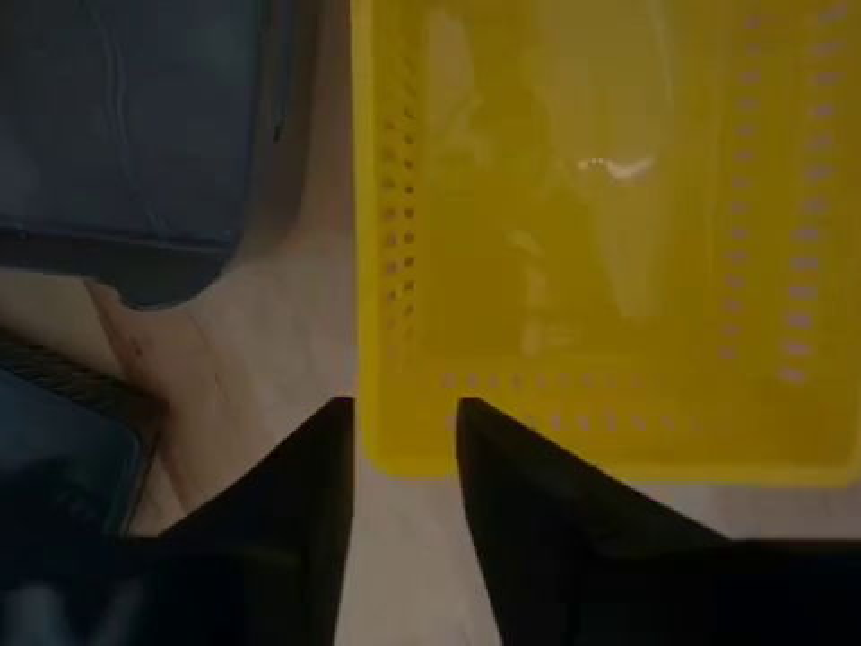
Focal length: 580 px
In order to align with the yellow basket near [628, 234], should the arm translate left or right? Right
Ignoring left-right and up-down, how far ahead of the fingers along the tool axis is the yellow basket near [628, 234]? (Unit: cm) ~9.1 cm
